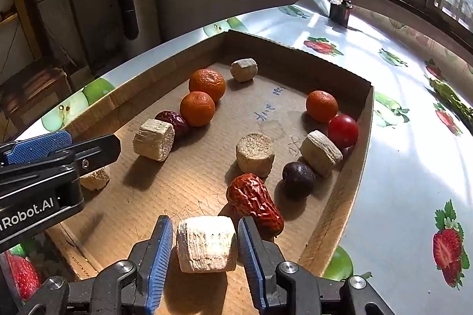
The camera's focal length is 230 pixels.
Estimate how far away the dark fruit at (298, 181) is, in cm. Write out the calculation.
True size ≈ 2.7 cm
Edge pixels: (298, 161), (298, 200)
Size in pixels = 200 − 161 = 39 px
Distance = focal length × true size ÷ size in pixels = 230 × 2.7 ÷ 39 = 15.9 cm
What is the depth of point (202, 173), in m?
0.179
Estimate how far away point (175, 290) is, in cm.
12.6
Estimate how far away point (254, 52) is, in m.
0.278
